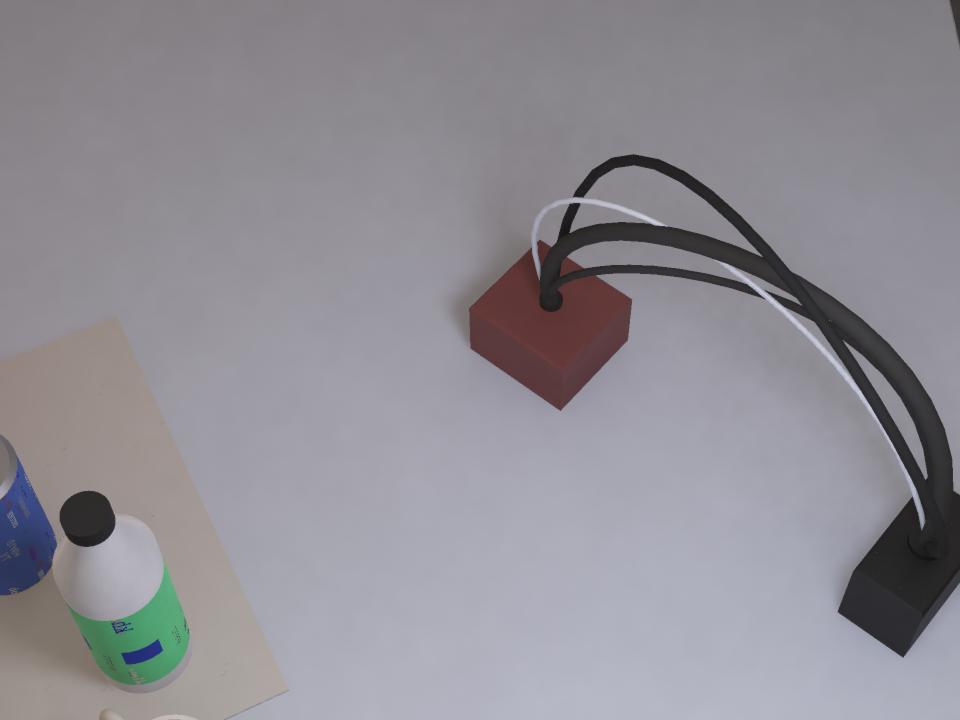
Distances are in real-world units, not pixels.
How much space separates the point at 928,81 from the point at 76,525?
81.9 centimetres

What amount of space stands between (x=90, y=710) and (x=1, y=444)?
0.611ft

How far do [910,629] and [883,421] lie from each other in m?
0.233

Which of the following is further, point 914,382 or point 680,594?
point 680,594

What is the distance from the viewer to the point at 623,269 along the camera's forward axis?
112.0 centimetres

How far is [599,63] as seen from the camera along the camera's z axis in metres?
1.424

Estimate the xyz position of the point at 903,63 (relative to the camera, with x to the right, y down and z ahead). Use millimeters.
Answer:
(357, -250, 1419)

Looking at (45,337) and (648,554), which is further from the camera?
(45,337)

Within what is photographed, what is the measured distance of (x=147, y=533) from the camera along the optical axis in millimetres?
1023

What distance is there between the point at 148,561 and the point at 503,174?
491 mm

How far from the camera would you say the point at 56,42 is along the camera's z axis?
1.446 m

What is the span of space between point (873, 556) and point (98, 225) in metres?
0.653

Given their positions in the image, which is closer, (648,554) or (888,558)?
(888,558)

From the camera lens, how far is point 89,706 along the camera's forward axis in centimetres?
111.1

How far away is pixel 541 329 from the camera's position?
120.6 cm

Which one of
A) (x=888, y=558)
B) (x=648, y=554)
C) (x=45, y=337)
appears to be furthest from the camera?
(x=45, y=337)

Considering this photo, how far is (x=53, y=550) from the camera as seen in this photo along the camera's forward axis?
1161 millimetres

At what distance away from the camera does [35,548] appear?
1130 mm

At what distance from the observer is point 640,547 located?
1172mm

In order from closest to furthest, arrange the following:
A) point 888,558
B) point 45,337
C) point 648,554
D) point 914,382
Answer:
point 914,382
point 888,558
point 648,554
point 45,337

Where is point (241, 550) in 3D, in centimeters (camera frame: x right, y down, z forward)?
(-16.7, 13.3, 117.5)

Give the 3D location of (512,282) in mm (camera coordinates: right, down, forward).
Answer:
(24, -57, 1229)

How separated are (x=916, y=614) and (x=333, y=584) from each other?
15.33 inches
